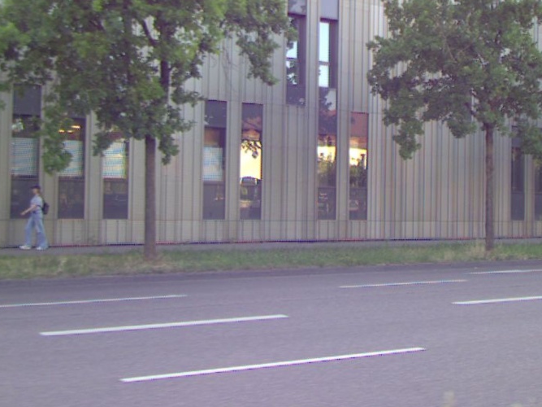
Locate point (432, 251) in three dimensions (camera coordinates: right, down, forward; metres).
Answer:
(4.05, 1.16, 19.84)

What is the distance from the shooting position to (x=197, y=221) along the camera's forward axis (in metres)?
25.4

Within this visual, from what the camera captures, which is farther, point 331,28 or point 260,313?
point 331,28

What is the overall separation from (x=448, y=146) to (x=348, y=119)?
15.1 ft

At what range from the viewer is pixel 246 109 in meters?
26.2

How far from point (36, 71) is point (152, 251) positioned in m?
5.37

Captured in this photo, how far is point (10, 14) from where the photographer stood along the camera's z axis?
1555 centimetres

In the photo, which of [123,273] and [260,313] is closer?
[260,313]

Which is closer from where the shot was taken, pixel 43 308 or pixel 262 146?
pixel 43 308

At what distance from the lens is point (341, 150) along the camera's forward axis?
27.9 meters

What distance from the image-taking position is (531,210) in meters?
32.3

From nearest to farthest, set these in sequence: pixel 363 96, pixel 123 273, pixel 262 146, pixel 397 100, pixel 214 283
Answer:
pixel 214 283, pixel 123 273, pixel 397 100, pixel 262 146, pixel 363 96

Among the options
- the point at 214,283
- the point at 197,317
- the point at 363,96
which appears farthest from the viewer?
the point at 363,96

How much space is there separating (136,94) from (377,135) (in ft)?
45.0

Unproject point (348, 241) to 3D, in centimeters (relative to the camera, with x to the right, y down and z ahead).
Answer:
(225, 105, 2305)

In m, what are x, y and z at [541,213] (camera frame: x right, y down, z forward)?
(11.19, 0.40, 32.58)

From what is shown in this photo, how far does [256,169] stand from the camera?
26.3 m

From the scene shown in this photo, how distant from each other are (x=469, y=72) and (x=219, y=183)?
360 inches

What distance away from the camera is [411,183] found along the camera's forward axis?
29.3m

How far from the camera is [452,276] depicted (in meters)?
15.0

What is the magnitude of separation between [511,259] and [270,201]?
906cm

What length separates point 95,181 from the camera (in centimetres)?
2384

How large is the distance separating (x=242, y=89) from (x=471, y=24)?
863cm
